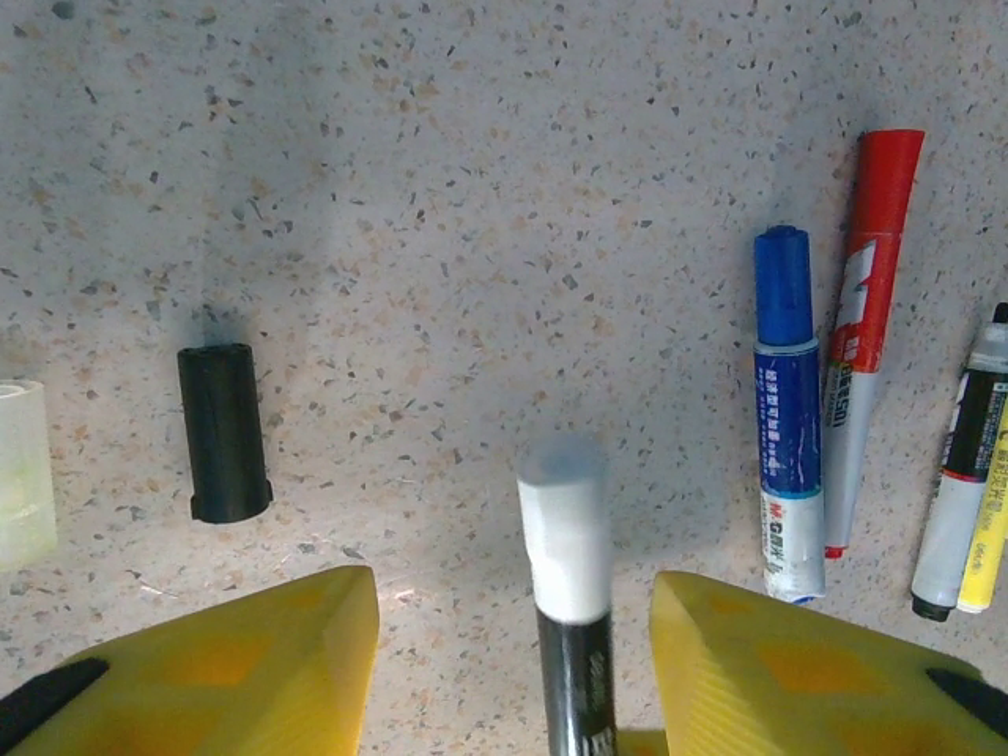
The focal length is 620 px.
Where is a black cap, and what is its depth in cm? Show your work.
Position in the image: (232, 489)
Edge pixels: (217, 346), (233, 522)
Apparent size = sqrt((233 - 217)**2 + (522 - 346)**2) = 177 px
Actual size ~ 3.8 cm
Distance = focal length * actual size / apparent size = 620 * 3.8 / 177 = 13.3 cm
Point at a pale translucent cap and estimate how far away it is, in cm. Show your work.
Position in the image: (25, 476)
Edge pixels: (28, 381), (28, 563)
Apparent size = 563 - 381 = 182 px
Actual size ~ 3.6 cm
Distance = focal length * actual size / apparent size = 620 * 3.6 / 182 = 12.3 cm
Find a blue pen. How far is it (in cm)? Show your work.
Position in the image: (785, 350)
Edge pixels: (758, 415), (817, 413)
Apparent size = sqrt((817 - 758)**2 + (415 - 413)**2) = 59 px
Actual size ~ 1.7 cm
Distance = focal length * actual size / apparent size = 620 * 1.7 / 59 = 17.9 cm
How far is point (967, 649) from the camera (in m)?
0.297
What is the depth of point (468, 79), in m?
0.144
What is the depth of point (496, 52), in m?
0.145
